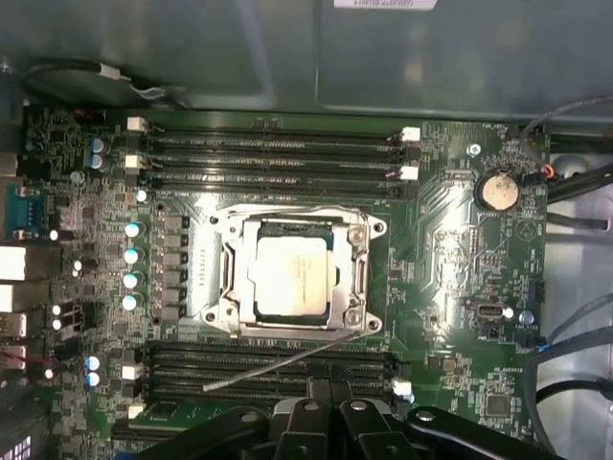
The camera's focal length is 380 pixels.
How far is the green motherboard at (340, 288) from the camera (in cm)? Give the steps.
Real size ≈ 29.1 cm
Opposite edges: (50, 283), (543, 292)
Size in the image = √((543 - 50)² + (292 - 283)²) = 493 px
Distance = focal length × real size / size in the image = 380 × 29.1 / 493 = 22.4 cm
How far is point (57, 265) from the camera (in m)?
0.223
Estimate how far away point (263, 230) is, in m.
0.219
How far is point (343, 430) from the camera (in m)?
0.108
